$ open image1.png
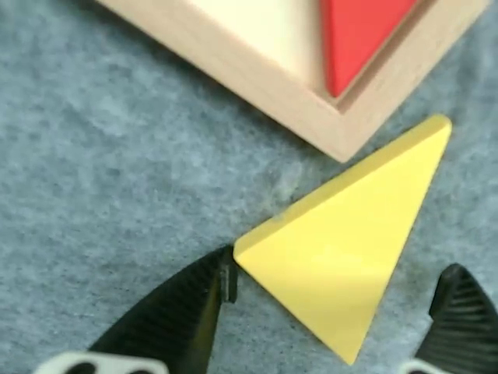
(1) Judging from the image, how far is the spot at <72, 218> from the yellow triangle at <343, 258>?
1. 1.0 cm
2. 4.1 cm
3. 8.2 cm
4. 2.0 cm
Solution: 3
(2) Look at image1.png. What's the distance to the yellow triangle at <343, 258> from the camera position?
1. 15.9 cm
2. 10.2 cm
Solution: 2
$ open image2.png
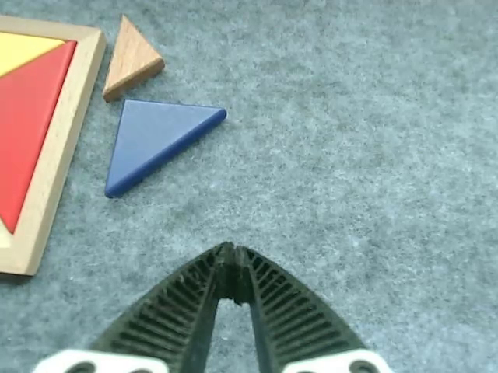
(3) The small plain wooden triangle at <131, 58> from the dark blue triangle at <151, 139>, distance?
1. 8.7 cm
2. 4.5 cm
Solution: 2
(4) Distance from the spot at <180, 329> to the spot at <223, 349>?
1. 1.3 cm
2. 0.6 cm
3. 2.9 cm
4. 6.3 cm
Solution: 4
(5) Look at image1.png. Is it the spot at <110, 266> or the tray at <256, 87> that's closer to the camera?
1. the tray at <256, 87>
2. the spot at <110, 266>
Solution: 1
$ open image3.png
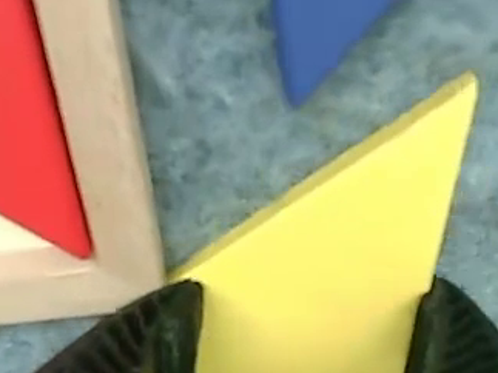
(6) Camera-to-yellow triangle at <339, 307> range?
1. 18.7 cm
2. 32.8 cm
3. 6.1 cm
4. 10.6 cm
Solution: 4
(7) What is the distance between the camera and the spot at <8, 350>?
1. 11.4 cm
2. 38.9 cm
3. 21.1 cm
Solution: 1
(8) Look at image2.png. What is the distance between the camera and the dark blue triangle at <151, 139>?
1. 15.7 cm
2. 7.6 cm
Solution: 1
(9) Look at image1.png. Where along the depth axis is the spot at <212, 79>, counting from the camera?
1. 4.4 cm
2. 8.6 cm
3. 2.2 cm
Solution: 2
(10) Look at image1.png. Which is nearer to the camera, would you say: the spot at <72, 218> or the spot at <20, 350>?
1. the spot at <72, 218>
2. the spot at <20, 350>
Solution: 1
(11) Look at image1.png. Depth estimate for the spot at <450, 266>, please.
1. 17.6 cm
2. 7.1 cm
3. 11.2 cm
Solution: 3
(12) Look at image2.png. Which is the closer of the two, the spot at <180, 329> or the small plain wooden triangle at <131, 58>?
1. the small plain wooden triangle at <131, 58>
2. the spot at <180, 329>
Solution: 2
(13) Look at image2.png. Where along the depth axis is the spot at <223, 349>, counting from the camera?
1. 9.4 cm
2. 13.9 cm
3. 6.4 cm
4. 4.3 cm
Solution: 2
